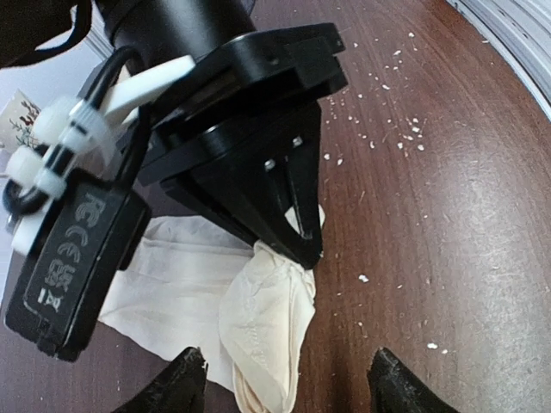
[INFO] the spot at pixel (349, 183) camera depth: 6.7 in
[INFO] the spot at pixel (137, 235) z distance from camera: 2.9 in
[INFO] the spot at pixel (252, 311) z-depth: 4.7 in
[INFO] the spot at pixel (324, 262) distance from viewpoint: 6.2 in
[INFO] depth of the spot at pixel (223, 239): 7.1 in
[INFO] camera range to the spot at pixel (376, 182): 6.5 in
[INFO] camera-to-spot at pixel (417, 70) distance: 7.5 in
